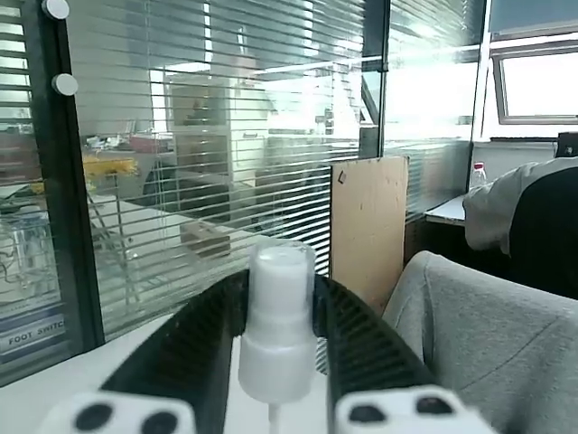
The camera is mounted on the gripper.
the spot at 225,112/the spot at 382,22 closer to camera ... The spot at 225,112
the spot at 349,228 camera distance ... 103.9 cm
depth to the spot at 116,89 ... 64.1 cm
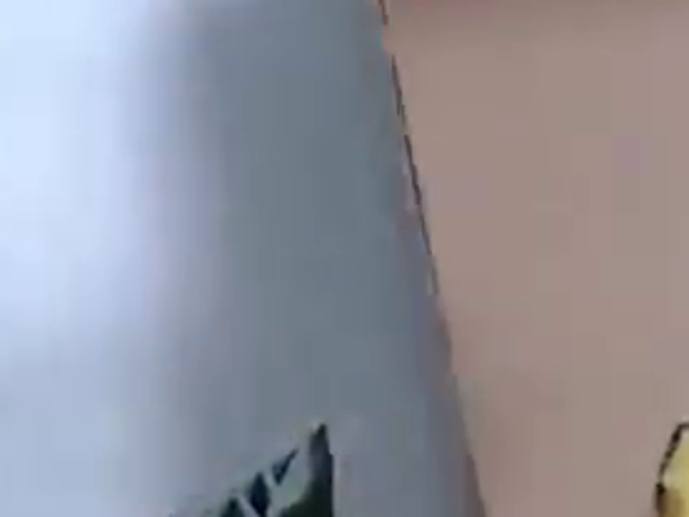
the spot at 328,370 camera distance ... 16.1 cm
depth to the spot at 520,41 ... 17.7 cm
